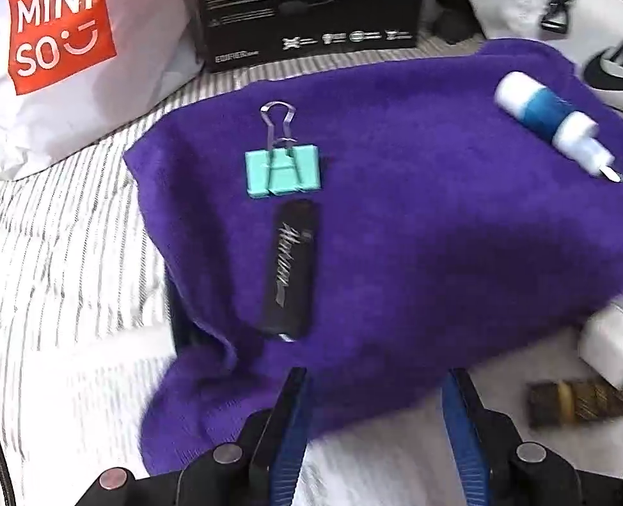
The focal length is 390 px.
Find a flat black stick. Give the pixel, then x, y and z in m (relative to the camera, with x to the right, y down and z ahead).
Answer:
(292,276), at (-0.009, 0.011, 0.188)

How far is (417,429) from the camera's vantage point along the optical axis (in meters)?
0.155

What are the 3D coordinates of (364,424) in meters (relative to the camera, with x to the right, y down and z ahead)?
(0.022, 0.075, 0.159)

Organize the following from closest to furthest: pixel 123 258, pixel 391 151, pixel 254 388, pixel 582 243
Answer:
pixel 254 388, pixel 582 243, pixel 123 258, pixel 391 151

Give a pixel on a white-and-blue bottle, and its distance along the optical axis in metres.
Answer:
(554, 120), 0.229 metres

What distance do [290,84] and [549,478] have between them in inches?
10.30

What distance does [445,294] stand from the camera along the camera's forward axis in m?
0.187

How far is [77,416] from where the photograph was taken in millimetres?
167

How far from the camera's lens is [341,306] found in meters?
0.188

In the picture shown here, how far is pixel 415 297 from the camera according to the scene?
18.7cm

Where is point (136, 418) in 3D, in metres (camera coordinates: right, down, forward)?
(-0.088, 0.077, 0.166)

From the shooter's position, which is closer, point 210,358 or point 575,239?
point 210,358

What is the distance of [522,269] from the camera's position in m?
0.190

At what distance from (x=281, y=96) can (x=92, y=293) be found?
17.6cm

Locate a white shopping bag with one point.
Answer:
[59,15]

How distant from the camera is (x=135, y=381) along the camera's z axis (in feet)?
0.579

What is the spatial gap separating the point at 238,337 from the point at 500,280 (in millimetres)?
136

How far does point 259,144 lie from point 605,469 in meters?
0.278

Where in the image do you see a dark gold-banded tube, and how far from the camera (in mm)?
(590, 401), 139 mm

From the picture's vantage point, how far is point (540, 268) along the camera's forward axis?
19.0cm

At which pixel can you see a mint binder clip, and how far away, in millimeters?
[283, 171], 229 millimeters

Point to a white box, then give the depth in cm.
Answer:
[615, 340], 13.6 cm

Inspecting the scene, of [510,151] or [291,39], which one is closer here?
[510,151]
